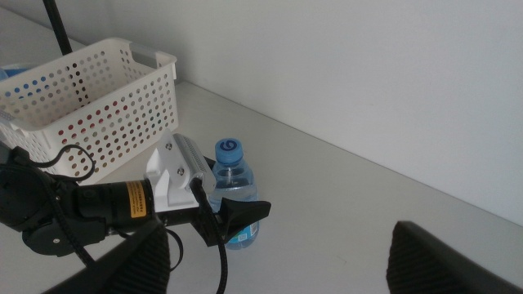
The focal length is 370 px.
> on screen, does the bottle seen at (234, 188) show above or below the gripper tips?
above
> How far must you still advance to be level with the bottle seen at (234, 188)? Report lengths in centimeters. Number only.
29.3
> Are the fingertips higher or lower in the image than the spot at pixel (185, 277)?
higher
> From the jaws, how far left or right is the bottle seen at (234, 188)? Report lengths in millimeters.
left: 40
